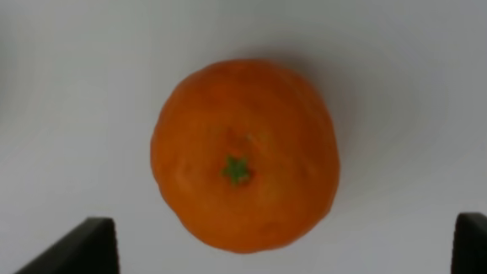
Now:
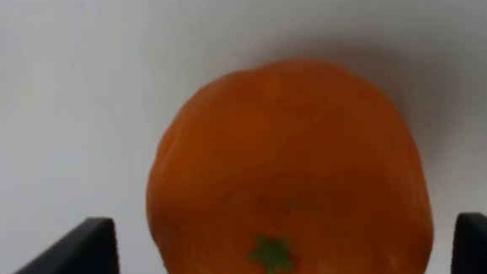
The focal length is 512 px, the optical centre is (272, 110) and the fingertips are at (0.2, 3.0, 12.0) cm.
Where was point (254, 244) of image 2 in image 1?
[224, 163]
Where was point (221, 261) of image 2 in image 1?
[201, 176]
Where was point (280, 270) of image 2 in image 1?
[241, 179]
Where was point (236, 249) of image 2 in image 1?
[212, 166]
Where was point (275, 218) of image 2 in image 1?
[238, 144]
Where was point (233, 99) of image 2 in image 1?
[212, 74]
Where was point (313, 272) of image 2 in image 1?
[262, 181]
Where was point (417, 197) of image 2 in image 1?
[329, 139]
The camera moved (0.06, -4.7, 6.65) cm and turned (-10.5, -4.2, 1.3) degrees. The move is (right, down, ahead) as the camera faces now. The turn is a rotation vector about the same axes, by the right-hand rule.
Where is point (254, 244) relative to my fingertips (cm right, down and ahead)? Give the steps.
Same point in image 1: (224, 163)
Lens distortion: small
Without the rotation = (224, 163) rotated by (10.5, 4.2, -1.3) degrees = (262, 69)
Disparity in y = 69 - 244 = -175 px
Pixels from centre = 69 - 110 = -41 px
Depth = (focal length * move down - pixels from centre * move ahead) / disparity = (512 * (-4.7) - (-41) * 6.65) / (-175) = (-2406.4 - (-272.65)) / (-175) = -2133.75 / (-175) = 12.2 cm
Right of the camera = (x - centre x) * depth / focal length = (254 - 272) * 12.2 / 512 = -0.4 cm
Down from the camera = (y - centre y) * depth / focal length = (244 - 110) * 12.2 / 512 = 3.2 cm
Offset = (right, down, depth) - fingertips = (-0.4, 3.2, 12.2) - (0.2, 3.0, 12.0) = (-0.6, 0.2, 0.2) cm
Is that point where the fingertips would close? yes
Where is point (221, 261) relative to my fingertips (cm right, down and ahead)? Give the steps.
Same point in image 1: (201, 176)
Lens distortion: small
Without the rotation = (201, 176) rotated by (10.5, 4.2, -1.3) degrees = (240, 83)
Disparity in y = 83 - 261 = -178 px
Pixels from centre = 83 - 110 = -27 px
Depth = (focal length * move down - pixels from centre * move ahead) / disparity = (512 * (-4.7) - (-27) * 6.65) / (-178) = (-2406.4 - (-179.55)) / (-178) = -2226.85 / (-178) = 12.5 cm
Right of the camera = (x - centre x) * depth / focal length = (221 - 272) * 12.5 / 512 = -1.2 cm
Down from the camera = (y - centre y) * depth / focal length = (261 - 110) * 12.5 / 512 = 3.7 cm
Offset = (right, down, depth) - fingertips = (-1.2, 3.7, 12.5) - (0.2, 3.0, 12.0) = (-1.4, 0.7, 0.5) cm
Is that point where the fingertips would close? yes
